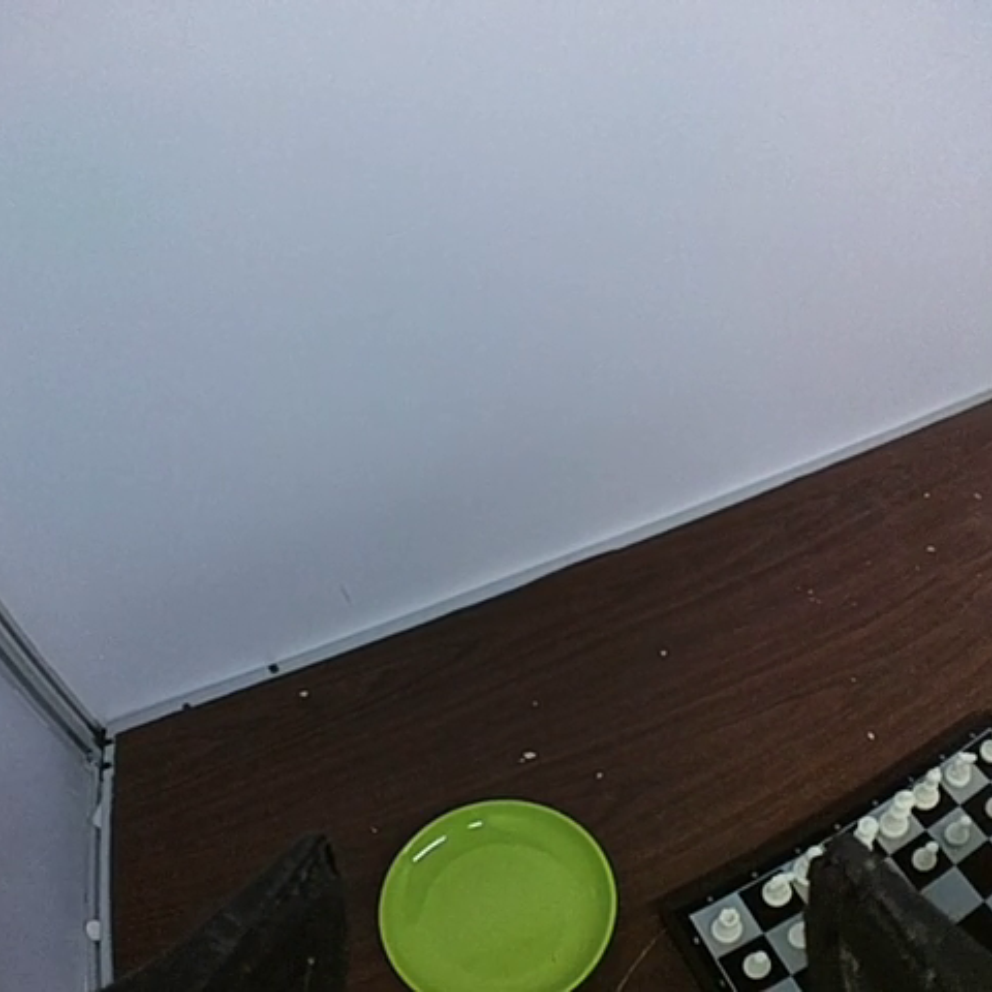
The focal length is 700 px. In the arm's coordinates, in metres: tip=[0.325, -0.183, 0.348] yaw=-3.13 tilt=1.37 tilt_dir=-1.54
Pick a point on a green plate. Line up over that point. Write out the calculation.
Green plate: at (499, 897)
Where the gripper would land: below the picture
Gap right in the picture ≈ -0.088 m
Gap up in the picture ≈ 0.137 m
Picture right, in the arm's axes = (cos(yaw), sin(yaw)) = (cos(-3.13), sin(-3.13)) = (-1.000, -0.012)
Picture up, in the arm's axes = (-sin(yaw), cos(yaw)) = (0.012, -1.000)
Move = gap right · picture right + gap up · picture up = -0.088 · (-1.000, -0.012) + 0.137 · (0.012, -1.000) = (0.090, -0.136) m
New position = tip + move = (0.325, -0.183) + (0.090, -0.136) = (0.415, -0.319) m
Length of the move = √(0.090² + (-0.136)²) = 0.163 m
Lined up to begin with (within 0.02 m)? 0.163 ≥ 0.02, so no
